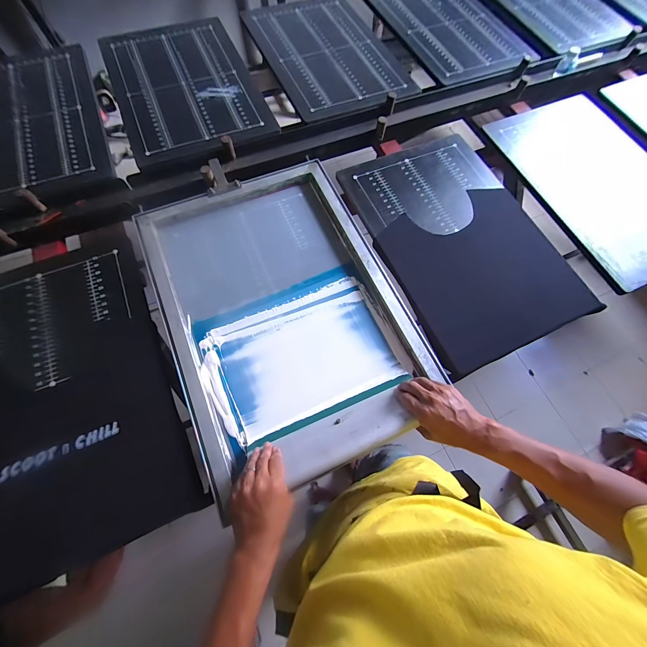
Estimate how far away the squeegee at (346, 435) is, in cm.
47.3
